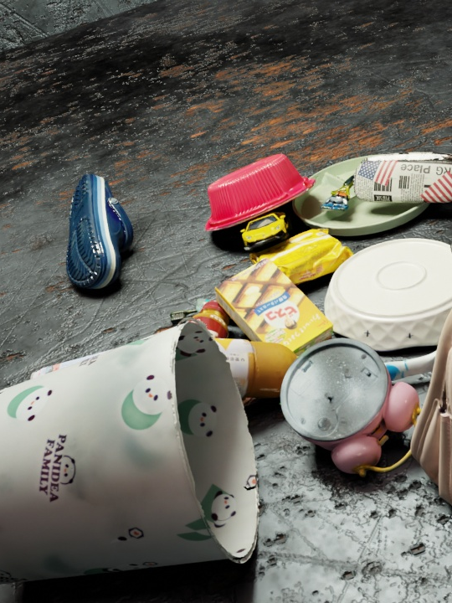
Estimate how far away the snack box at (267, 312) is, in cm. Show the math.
Opposite edges: (237, 274), (307, 348)
True size ≈ 13.0 cm
Size in pixels = √((307 - 237)² + (348 - 274)²) = 102 px
Focal length ≈ 770 px
Depth = focal length · true size / size in pixels = 770 · 13.0 / 102 = 98.1 cm
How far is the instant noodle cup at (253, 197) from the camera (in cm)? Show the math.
Opposite edges: (205, 229), (313, 180)
True size ≈ 18.8 cm
Size in pixels = √((313 - 205)² + (229 - 180)²) = 119 px
Depth = focal length · true size / size in pixels = 770 · 18.8 / 119 = 121.6 cm
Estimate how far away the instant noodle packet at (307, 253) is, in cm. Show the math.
Opposite edges: (250, 258), (352, 253)
True size ≈ 14.6 cm
Size in pixels = √((352 - 250)² + (258 - 253)²) = 102 px
Depth = focal length · true size / size in pixels = 770 · 14.6 / 102 = 110.2 cm
